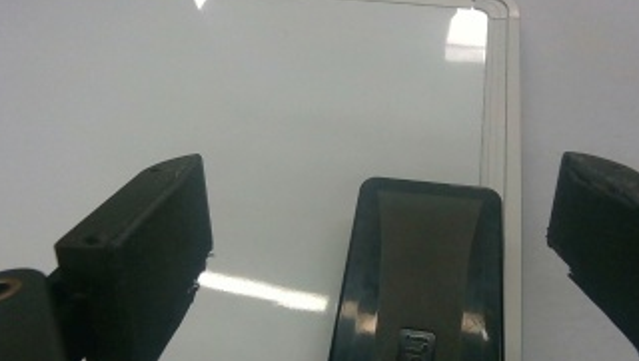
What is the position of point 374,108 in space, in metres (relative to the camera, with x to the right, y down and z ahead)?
(0.027, -0.035, 0.210)

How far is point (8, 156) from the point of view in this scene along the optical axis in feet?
0.71

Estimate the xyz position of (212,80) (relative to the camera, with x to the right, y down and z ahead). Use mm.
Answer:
(-56, -52, 232)

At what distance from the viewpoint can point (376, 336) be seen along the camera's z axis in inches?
4.82

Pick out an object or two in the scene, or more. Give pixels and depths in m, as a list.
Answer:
- black eraser (420, 302): 0.127 m

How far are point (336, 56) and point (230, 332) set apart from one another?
147 millimetres

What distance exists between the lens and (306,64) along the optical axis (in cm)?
23.1

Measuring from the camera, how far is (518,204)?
17.2 cm

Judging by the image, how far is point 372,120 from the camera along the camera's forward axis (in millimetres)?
206

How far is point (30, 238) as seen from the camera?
0.622ft

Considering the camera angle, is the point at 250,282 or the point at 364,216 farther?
the point at 250,282

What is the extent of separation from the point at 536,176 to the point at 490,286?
0.285ft

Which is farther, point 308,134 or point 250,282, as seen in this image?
point 308,134

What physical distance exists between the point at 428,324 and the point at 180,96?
6.64 inches

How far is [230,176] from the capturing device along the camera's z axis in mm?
197

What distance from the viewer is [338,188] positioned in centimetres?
18.8

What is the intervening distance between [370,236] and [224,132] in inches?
4.05

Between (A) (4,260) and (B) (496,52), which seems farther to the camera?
(B) (496,52)
